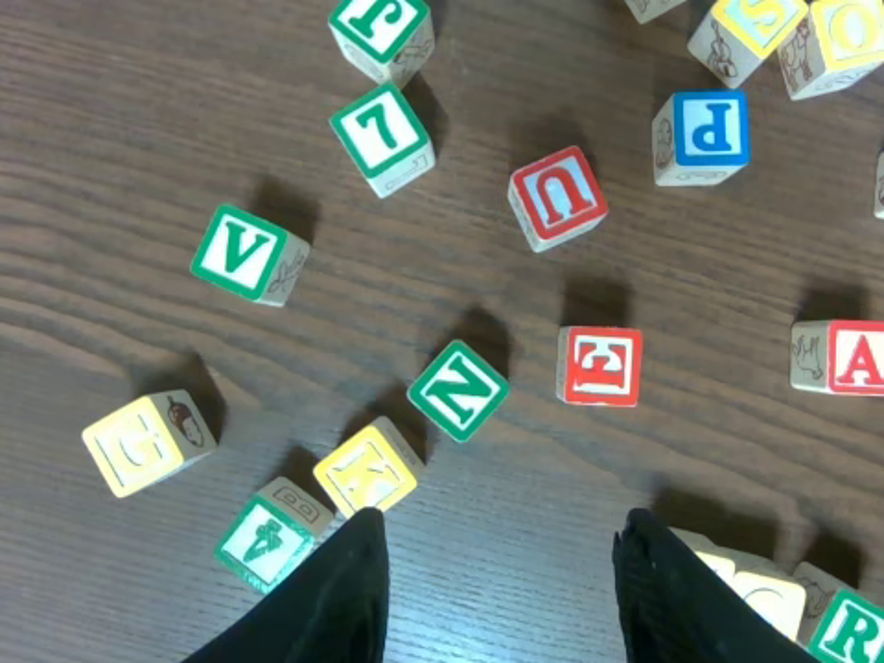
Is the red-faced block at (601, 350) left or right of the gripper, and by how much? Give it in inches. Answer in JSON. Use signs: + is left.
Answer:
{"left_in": -1.6}
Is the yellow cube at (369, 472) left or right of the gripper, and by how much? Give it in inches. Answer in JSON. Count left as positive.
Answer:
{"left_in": 1.9}
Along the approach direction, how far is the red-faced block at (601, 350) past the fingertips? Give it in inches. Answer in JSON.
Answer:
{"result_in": 5.4}
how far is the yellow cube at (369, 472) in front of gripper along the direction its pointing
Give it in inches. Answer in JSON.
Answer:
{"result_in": 4.4}
